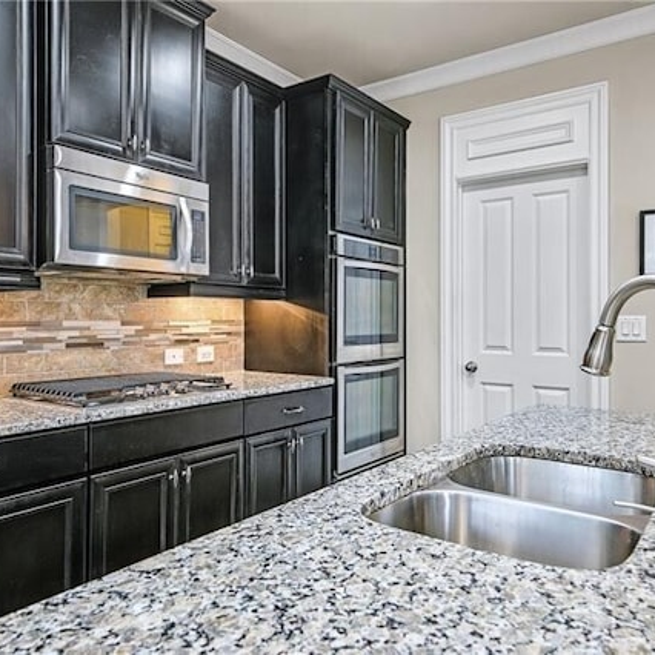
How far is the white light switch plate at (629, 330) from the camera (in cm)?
312.5
